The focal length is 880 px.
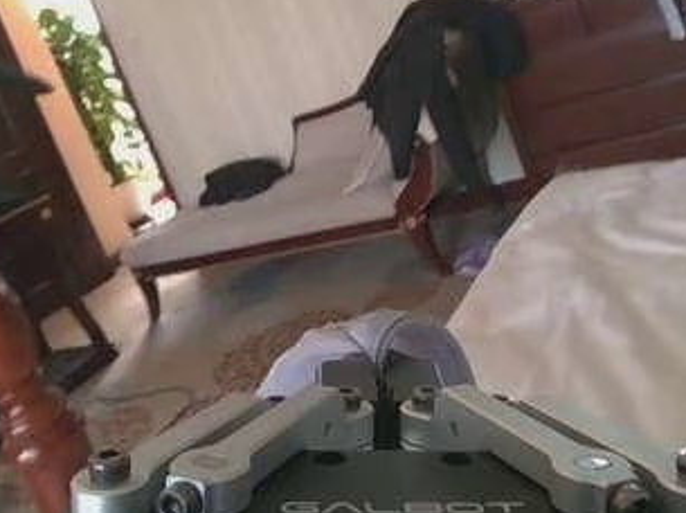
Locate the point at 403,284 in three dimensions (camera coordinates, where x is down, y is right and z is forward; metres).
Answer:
(0.104, 0.234, 3.462)

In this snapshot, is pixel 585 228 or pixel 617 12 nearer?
pixel 585 228

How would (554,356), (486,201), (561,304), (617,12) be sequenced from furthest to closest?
1. (486,201)
2. (617,12)
3. (561,304)
4. (554,356)

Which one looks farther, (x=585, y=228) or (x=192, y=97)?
(x=192, y=97)

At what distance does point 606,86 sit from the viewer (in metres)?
3.087

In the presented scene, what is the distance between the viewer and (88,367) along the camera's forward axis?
383.6 centimetres

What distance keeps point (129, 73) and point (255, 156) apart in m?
0.860

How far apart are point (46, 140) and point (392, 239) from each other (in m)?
2.514

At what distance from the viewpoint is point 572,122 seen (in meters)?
3.204

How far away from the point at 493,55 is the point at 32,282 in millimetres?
2202

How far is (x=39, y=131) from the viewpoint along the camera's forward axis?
5311 millimetres

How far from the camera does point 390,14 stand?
3856 mm

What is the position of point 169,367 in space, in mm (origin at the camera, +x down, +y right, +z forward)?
(439, -694, 3563)

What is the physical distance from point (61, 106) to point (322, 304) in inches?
111.41

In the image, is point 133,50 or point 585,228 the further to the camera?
point 133,50

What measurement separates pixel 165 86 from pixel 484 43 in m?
2.082

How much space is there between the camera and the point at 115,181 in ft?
19.905

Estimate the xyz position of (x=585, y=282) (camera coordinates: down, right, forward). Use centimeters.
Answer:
(3.6, 35.6, 130.5)

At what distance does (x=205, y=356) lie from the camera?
3518 millimetres

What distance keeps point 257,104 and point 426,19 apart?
153.4 centimetres

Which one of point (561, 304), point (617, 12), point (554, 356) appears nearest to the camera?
point (554, 356)

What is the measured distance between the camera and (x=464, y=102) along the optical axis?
312.1 cm

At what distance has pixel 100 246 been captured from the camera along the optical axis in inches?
221.24
